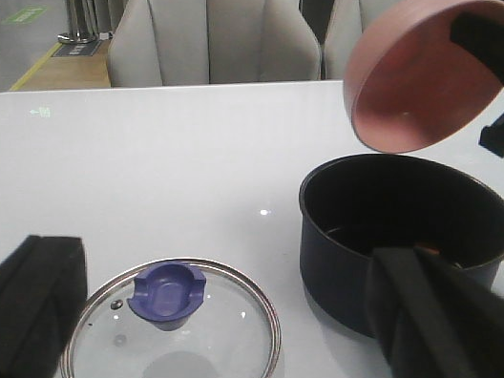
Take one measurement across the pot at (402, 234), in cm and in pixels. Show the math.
True size ≈ 17.9 cm
Edge pixels: (300, 271), (490, 188)
Size in pixels = √((490 − 300)² + (271 − 188)²) = 207 px
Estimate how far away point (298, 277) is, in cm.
44.4
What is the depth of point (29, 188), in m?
0.591
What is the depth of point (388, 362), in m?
0.092
